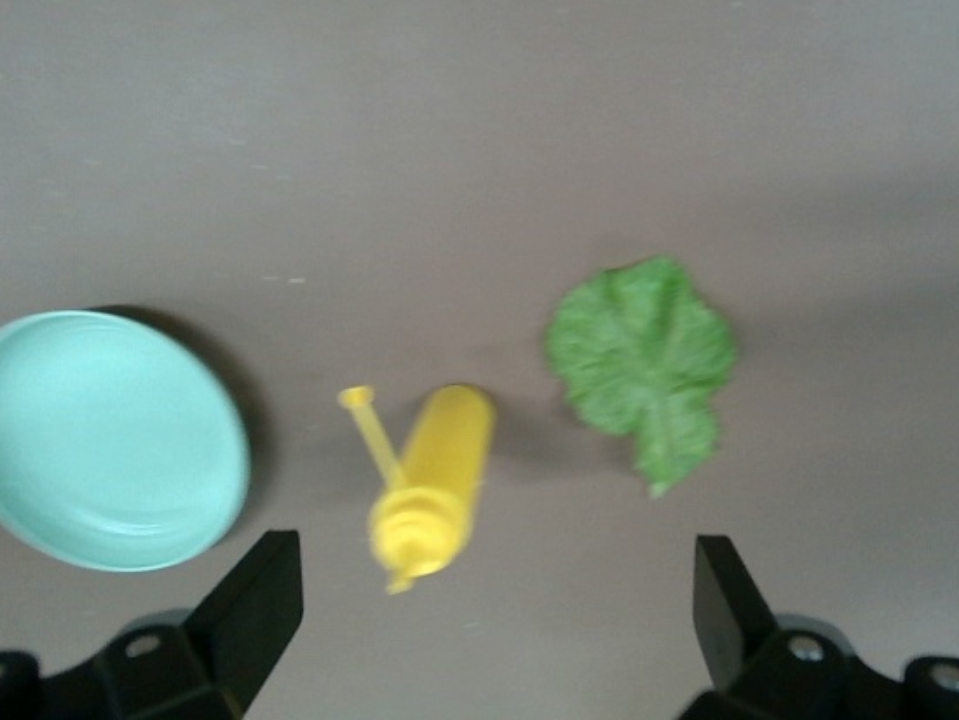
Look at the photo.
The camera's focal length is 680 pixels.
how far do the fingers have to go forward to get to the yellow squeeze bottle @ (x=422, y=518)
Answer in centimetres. 15.6 cm in the pointing direction.
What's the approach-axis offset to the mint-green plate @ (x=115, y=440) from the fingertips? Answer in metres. 0.314 m in the pointing direction.
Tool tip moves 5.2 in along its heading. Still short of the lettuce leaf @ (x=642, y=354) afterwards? yes
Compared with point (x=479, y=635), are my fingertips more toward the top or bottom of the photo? The fingertips are closer to the top edge than point (x=479, y=635).
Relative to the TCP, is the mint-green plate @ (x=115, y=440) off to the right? no
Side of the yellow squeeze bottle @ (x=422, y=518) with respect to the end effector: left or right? Left, no doubt.
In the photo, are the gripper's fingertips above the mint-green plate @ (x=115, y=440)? No.
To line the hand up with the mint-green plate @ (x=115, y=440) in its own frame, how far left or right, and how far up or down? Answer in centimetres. Aligning the claw with the mint-green plate @ (x=115, y=440) in the end effector's frame takes 29.8 cm to the left and 7.5 cm down.
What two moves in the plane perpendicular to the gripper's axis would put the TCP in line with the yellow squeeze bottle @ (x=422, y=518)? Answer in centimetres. Shift 4.8 cm to the left and 6.2 cm down.
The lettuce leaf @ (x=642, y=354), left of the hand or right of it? Right for the lettuce leaf @ (x=642, y=354).
